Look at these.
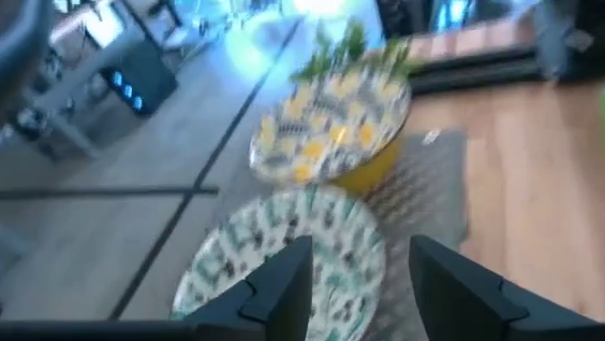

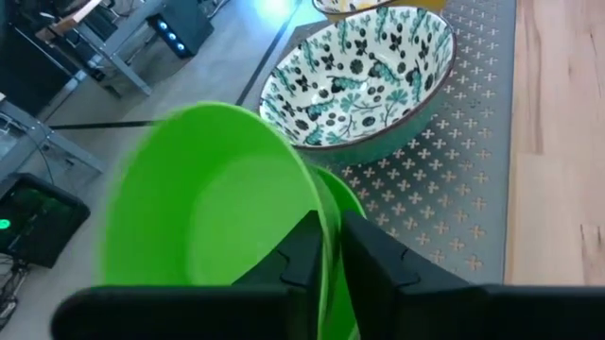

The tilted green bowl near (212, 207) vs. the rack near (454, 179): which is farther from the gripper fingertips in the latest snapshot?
The rack
